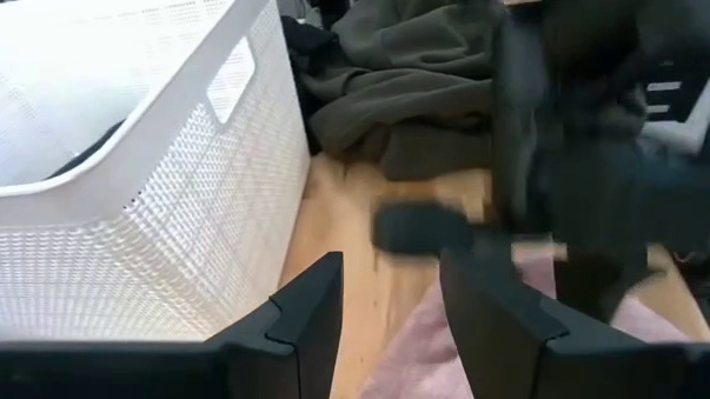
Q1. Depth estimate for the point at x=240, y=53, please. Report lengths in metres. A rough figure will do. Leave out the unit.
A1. 0.31

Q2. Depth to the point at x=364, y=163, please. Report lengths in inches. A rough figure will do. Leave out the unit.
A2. 18

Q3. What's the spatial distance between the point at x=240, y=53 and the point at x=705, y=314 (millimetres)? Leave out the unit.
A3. 407

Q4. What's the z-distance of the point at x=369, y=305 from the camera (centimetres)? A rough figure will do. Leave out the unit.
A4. 33

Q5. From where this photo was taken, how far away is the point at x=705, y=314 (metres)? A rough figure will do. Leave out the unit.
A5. 0.28

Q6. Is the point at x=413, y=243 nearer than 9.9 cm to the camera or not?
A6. no

